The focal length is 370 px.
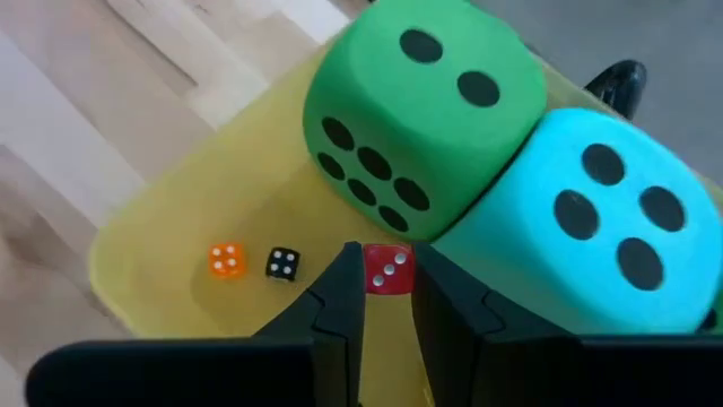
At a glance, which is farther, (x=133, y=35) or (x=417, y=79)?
(x=133, y=35)

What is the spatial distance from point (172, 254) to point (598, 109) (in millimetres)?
202

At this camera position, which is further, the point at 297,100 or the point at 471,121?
the point at 297,100

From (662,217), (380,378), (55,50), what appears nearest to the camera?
(662,217)

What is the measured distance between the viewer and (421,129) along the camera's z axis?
4.96 inches

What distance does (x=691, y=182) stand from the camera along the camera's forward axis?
136 mm

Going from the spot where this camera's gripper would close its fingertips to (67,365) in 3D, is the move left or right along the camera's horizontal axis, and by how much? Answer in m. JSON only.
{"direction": "left", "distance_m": 0.039}

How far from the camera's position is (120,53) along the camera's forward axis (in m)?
0.21

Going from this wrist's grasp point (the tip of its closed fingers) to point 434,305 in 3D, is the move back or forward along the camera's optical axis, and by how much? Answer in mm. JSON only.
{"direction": "back", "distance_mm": 30}

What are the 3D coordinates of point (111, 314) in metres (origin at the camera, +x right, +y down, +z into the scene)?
(-0.111, 0.051, 0.164)

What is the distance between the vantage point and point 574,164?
0.13m

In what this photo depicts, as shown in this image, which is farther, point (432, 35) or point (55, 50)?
point (55, 50)

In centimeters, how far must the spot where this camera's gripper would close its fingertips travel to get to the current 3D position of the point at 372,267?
1.1

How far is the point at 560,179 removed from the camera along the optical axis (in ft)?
0.41

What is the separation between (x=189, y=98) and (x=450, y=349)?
0.20 m

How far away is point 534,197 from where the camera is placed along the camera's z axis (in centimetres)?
12.3

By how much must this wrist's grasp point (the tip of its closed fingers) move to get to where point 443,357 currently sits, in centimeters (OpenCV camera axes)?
(0.7, 1.4, -3.3)

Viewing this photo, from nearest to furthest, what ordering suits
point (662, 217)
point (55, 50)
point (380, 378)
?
point (662, 217) < point (380, 378) < point (55, 50)

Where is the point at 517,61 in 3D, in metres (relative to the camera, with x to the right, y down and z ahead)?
(0.062, -0.055, 0.144)

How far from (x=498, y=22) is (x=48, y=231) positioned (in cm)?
22.4

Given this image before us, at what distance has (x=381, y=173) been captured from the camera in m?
0.15

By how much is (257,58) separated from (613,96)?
21.2 cm

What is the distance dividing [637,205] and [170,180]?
0.671ft

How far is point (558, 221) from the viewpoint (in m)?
0.12

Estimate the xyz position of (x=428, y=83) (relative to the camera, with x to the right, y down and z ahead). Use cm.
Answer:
(2.5, -4.3, 13.2)

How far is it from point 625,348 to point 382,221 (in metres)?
0.14

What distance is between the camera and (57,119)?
191 mm
